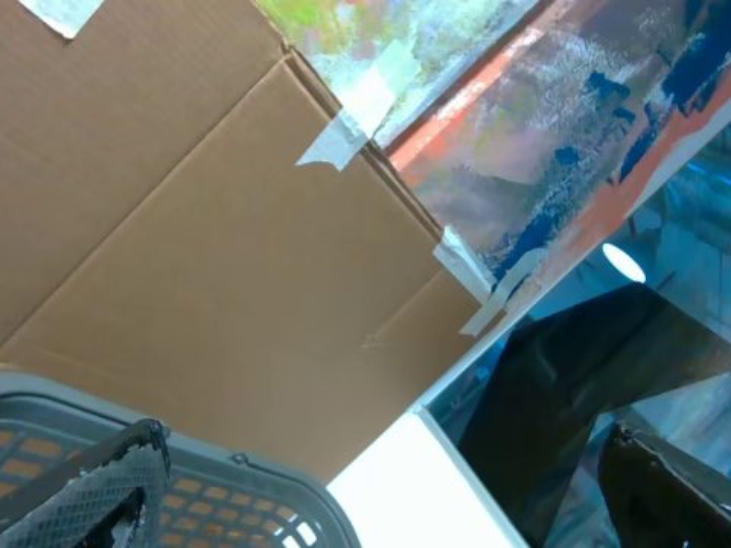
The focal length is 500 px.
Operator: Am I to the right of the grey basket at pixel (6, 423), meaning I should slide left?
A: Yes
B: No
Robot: A
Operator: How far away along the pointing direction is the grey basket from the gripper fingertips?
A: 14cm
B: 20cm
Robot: B
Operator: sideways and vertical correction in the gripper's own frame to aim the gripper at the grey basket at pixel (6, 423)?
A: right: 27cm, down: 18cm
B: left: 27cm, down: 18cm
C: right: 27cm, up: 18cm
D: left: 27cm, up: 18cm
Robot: B
